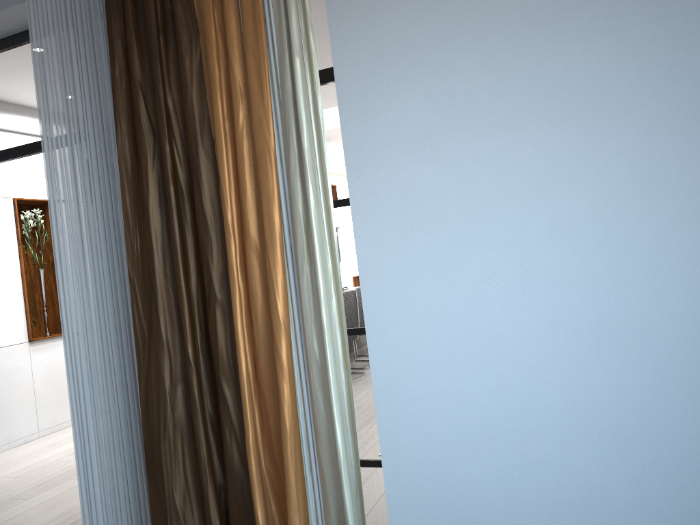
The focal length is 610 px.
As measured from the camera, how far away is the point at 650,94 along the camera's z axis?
1.80 m

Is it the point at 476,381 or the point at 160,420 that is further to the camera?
the point at 160,420

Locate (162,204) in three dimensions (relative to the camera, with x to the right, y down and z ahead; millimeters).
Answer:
(-715, -160, 2311)

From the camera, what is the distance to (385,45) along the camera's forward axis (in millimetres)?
2095

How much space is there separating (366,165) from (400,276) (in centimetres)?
41

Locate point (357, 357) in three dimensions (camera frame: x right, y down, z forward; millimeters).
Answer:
(28, 441, 2403)

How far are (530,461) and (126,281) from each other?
1.69m

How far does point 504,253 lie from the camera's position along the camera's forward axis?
6.45 ft

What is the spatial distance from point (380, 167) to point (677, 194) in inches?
36.5

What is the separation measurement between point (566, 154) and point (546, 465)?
989mm

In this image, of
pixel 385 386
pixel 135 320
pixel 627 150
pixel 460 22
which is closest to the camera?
pixel 627 150

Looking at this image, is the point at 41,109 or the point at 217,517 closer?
the point at 217,517

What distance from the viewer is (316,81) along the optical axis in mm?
2132

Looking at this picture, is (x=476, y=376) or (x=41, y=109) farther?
(x=41, y=109)

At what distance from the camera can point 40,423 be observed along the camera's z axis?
6017 mm

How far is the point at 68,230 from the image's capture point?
259 cm

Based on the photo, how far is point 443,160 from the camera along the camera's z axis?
6.67 feet

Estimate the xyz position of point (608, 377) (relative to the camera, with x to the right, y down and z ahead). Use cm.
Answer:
(79, 40, 186)

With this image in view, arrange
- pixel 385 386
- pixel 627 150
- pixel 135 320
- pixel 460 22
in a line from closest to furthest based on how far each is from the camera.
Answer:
1. pixel 627 150
2. pixel 460 22
3. pixel 385 386
4. pixel 135 320

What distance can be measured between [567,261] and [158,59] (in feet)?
5.35

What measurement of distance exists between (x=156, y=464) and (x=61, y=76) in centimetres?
165

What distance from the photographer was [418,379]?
209cm

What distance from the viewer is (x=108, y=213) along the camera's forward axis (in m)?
2.52
